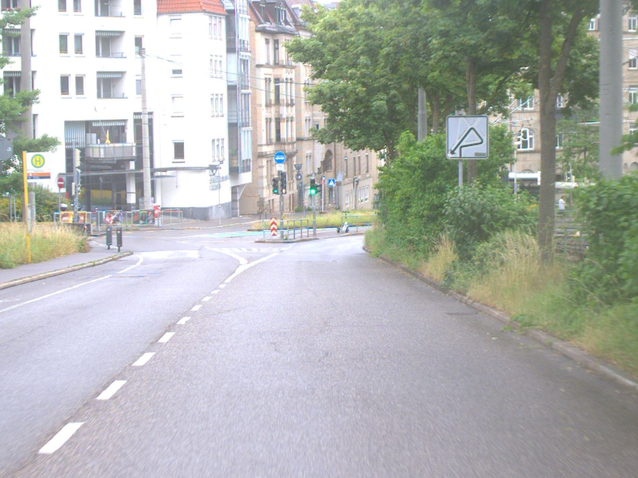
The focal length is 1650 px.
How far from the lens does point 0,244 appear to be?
4467 cm

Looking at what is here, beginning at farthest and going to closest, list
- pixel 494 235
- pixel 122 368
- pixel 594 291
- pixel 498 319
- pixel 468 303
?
1. pixel 494 235
2. pixel 468 303
3. pixel 498 319
4. pixel 594 291
5. pixel 122 368

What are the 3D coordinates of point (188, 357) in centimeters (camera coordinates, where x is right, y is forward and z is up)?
(-136, 1713, -123)

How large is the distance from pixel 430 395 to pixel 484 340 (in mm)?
5338

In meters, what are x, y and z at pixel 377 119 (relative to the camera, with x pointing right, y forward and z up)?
(2.30, 64.59, 4.64)

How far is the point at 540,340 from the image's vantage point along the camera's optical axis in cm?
1872

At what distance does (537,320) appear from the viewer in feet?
66.2

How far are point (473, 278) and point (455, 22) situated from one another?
6265 millimetres

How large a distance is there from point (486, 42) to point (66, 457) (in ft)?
73.3

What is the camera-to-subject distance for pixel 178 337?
2002 cm

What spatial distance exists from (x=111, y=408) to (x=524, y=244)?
1572cm

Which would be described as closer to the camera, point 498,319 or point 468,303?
point 498,319

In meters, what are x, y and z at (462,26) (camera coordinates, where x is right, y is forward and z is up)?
(2.75, 31.50, 4.03)

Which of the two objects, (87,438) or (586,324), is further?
(586,324)

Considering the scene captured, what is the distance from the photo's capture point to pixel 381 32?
1752 inches

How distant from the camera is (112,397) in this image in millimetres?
13454

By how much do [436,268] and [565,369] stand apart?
21323mm

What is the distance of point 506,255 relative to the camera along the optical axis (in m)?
27.3

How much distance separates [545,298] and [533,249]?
111 inches

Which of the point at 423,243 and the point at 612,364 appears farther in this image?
the point at 423,243

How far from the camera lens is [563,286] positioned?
21156 millimetres

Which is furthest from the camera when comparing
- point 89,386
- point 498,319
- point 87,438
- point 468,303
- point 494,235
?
point 494,235

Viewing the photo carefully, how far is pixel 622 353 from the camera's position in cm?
1532
